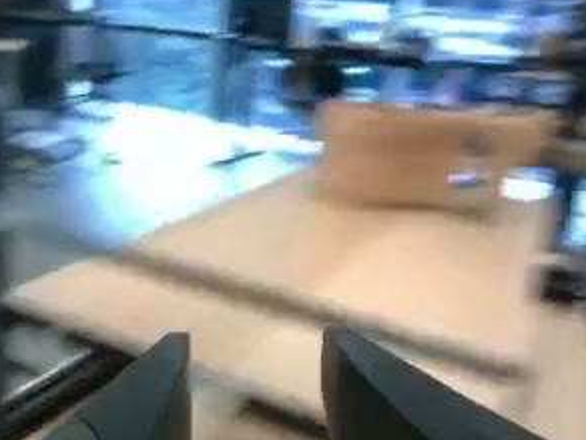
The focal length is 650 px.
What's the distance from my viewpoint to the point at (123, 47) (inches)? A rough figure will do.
182 inches.

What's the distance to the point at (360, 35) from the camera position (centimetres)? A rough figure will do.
420 centimetres.

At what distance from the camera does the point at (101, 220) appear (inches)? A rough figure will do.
121 inches.

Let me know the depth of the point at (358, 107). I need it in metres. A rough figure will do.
0.48 metres.

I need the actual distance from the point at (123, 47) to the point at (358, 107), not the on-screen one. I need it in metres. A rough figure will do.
4.51 metres.

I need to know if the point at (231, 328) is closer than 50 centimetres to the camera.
Yes.

